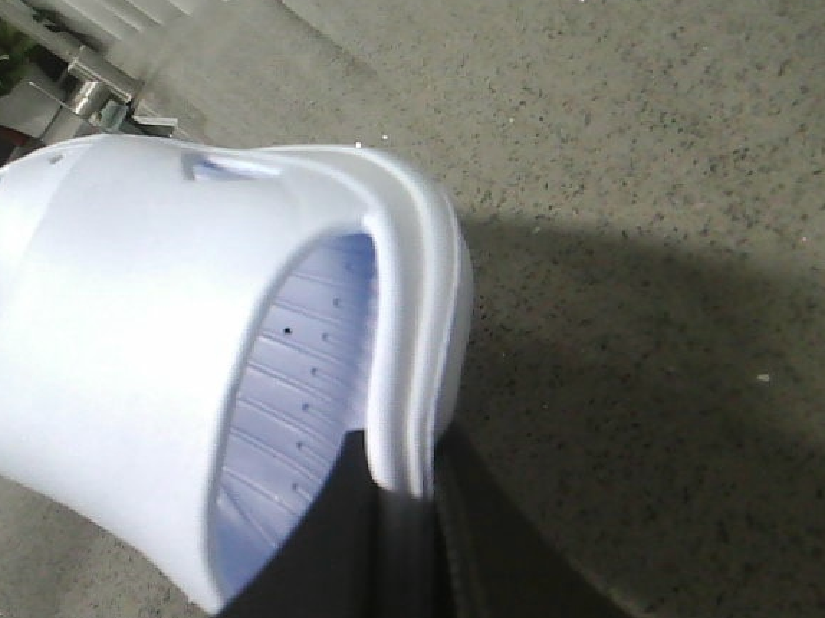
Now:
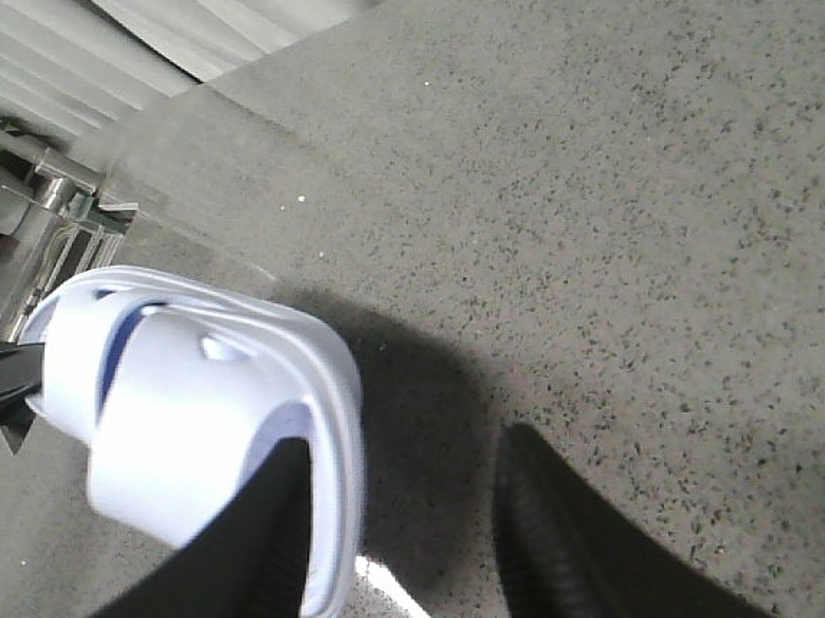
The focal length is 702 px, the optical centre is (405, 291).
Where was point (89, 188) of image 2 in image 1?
[125, 97]
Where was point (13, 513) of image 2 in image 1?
hidden
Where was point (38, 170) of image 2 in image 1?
[70, 69]
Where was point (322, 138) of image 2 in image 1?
[414, 64]
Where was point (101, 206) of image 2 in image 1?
[136, 117]
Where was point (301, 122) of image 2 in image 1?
[385, 42]
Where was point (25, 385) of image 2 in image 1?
moved
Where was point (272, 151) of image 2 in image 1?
[345, 74]
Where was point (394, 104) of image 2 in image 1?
[523, 26]
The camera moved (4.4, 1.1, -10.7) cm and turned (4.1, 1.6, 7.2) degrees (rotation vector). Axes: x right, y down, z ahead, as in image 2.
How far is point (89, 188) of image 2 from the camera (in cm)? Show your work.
Same point in image 1: (125, 97)
Lens distortion: small
With the camera's turn undone = (125, 97) rotated by (-4.1, -1.6, -7.2) degrees = (88, 185)
Disparity in y = 185 - 188 = -3 px, too small to triangulate
Depth by eye ≈ 113.1 cm
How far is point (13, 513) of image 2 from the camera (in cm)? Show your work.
Same point in image 1: hidden, so can't triangulate
Depth by eye ≈ 76.0 cm
